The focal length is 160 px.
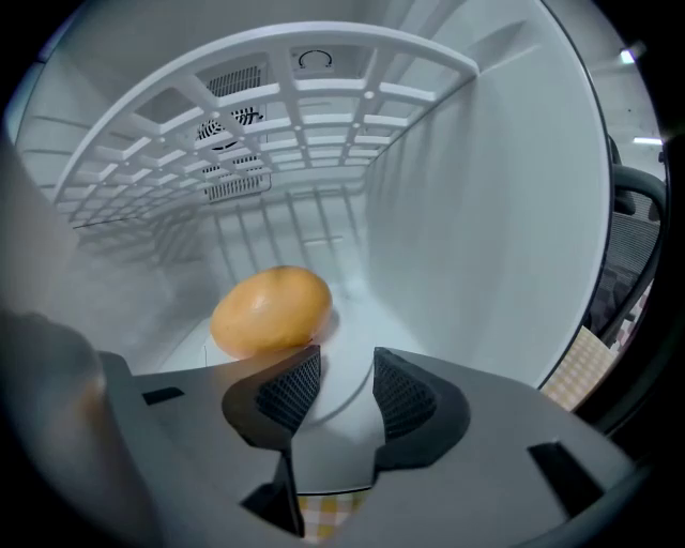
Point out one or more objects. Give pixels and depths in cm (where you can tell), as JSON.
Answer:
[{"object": "wire shelf", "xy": [321, 108]}, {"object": "white plate", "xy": [338, 423]}, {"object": "food", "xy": [270, 310], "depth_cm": 9.1}]

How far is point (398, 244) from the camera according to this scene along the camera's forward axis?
12.7cm

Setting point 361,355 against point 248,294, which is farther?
point 361,355

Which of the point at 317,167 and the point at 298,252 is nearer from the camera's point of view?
the point at 317,167

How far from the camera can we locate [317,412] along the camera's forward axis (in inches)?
3.50

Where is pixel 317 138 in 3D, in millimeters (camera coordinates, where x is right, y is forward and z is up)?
(-18, 96, 94)

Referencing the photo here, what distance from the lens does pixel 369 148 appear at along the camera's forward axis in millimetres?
150

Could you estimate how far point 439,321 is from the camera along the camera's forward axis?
8.7cm

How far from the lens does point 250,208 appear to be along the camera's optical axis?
18.4 cm

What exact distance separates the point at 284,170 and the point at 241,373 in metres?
0.179

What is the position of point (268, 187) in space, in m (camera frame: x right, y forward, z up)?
(-0.094, 0.179, 0.104)

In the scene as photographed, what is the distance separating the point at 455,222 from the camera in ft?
0.215

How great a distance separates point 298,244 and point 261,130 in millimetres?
145

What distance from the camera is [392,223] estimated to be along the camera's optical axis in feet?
0.434

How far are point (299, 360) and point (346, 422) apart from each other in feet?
0.158

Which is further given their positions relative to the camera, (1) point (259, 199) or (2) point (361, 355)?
(1) point (259, 199)

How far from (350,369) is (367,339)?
34mm

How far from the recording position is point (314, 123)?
71 mm
